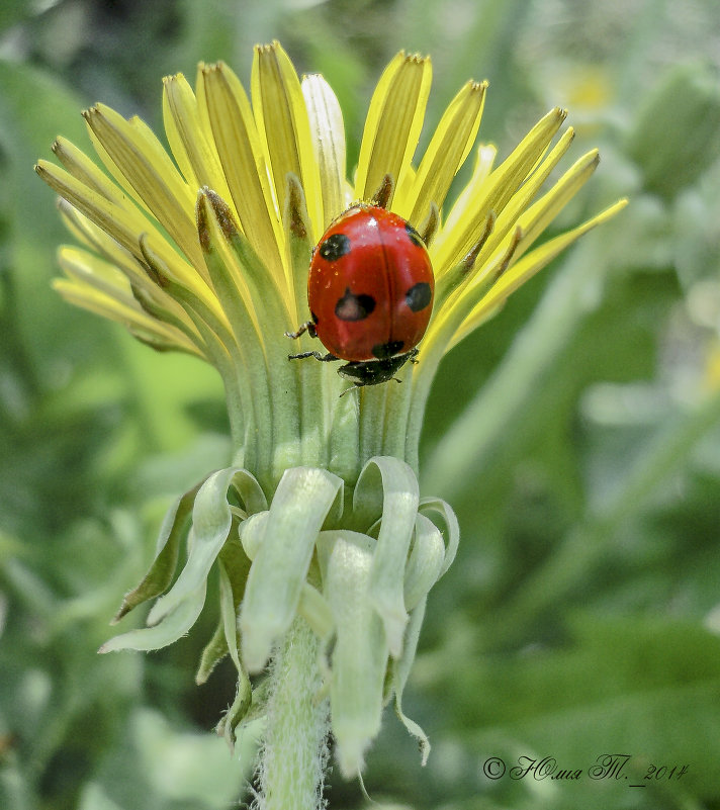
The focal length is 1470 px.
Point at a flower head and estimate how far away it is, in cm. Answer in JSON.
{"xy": [240, 310], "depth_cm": 5.7}
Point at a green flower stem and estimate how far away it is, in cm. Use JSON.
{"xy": [294, 727], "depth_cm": 5.6}
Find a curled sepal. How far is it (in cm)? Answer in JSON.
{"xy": [354, 643], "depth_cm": 5.2}
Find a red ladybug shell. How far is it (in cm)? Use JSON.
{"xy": [370, 286], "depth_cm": 5.9}
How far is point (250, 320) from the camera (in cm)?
5.8
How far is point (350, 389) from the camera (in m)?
0.058
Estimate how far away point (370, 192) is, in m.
0.060
